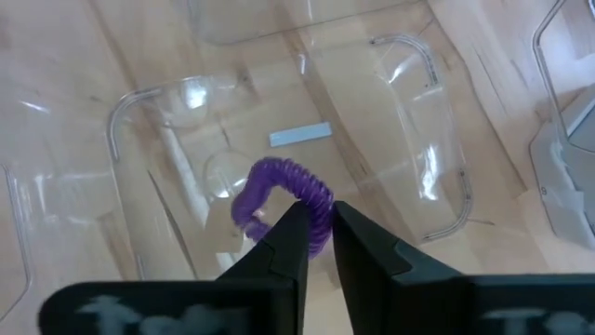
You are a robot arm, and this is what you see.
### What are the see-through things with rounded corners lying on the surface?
They are clear plastic trays or containers.

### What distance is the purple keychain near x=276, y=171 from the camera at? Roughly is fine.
About 11 cm.

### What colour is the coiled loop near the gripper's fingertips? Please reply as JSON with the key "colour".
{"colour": "purple"}

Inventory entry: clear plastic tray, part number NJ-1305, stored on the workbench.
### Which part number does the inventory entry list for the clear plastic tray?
Part number NJ-1305

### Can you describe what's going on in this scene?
A dark gripper reaches in from the bottom of the view, with a coiled item at its fingertips. Below it are several clear plastic containers on a surface with a wood-like pattern. A grey and clear object is partly visible at the right edge.

